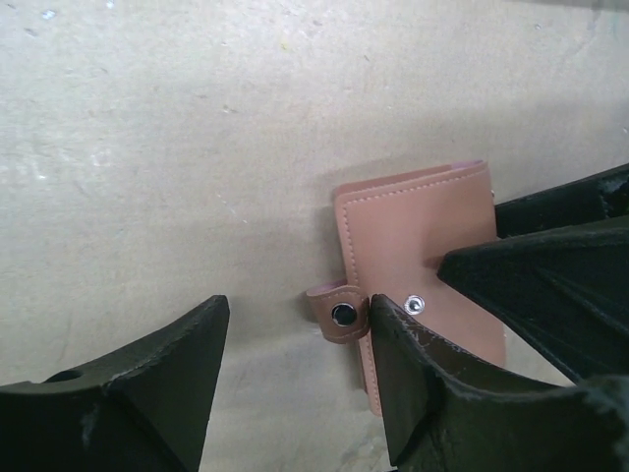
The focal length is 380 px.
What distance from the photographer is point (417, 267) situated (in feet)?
0.537

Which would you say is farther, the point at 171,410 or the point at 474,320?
the point at 474,320

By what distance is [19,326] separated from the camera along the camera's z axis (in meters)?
0.142

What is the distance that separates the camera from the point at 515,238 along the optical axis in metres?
0.130

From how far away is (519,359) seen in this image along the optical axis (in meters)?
0.214

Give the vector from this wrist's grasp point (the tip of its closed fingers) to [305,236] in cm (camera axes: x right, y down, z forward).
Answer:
(0.2, -2.6, 1.9)

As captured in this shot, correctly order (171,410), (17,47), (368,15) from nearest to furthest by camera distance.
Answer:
1. (171,410)
2. (17,47)
3. (368,15)

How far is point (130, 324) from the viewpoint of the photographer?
153 mm

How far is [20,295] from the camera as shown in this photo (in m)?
0.140

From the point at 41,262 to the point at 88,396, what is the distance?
109 mm

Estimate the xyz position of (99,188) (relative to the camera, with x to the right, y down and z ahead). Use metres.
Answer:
(-0.082, -0.019, 0.141)

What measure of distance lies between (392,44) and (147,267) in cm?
13.8

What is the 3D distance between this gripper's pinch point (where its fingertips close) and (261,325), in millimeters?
30

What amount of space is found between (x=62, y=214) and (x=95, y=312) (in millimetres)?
39

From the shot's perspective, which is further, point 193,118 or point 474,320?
point 474,320

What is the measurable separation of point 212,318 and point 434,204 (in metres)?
0.100

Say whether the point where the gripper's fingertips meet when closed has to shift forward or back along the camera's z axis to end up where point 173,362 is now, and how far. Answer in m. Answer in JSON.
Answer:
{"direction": "back", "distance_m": 0.058}

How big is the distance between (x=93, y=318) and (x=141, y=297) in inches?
0.75

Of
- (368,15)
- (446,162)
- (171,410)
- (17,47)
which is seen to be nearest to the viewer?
(171,410)

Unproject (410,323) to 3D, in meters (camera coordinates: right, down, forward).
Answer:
(0.026, 0.024, 0.110)

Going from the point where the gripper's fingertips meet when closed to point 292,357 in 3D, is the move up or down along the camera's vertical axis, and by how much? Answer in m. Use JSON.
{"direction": "down", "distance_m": 0.029}

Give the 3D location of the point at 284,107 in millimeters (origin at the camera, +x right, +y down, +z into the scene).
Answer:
(-14, -53, 155)

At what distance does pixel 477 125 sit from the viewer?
18.0 centimetres

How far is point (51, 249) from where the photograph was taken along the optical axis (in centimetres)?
14.1

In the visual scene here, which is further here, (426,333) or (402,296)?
(402,296)

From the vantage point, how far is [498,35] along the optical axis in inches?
6.91
